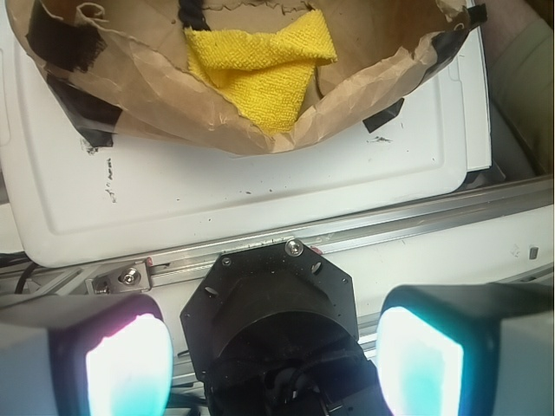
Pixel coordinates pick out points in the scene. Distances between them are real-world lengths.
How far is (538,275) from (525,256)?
0.112 feet

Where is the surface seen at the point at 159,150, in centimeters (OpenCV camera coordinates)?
(-10.0, -5.9, 27.2)

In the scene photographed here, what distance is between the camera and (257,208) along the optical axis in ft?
0.937

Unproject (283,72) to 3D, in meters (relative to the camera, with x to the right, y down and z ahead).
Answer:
(0.013, -0.096, 0.195)

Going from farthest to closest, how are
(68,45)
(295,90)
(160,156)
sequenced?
1. (160,156)
2. (295,90)
3. (68,45)

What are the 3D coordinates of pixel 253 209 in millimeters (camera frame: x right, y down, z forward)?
(-10, -3, 285)

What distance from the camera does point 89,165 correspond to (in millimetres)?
267

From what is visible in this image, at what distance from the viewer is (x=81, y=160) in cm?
26.5

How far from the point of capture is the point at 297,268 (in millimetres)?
286

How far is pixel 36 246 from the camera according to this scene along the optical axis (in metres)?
0.268

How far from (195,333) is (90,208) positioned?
15.9 cm

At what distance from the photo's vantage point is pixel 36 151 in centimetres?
25.7

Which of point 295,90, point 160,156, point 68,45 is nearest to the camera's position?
point 68,45

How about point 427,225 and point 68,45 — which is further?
point 427,225

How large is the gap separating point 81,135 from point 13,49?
10.3 centimetres

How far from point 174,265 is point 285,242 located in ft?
0.369

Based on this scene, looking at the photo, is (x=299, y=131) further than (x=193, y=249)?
No

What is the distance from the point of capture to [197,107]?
13.1 cm

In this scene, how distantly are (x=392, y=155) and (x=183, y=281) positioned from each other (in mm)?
252

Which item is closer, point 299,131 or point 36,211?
point 299,131

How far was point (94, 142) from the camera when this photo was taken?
258 mm

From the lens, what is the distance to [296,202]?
28.9 cm

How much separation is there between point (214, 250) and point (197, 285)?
0.137ft
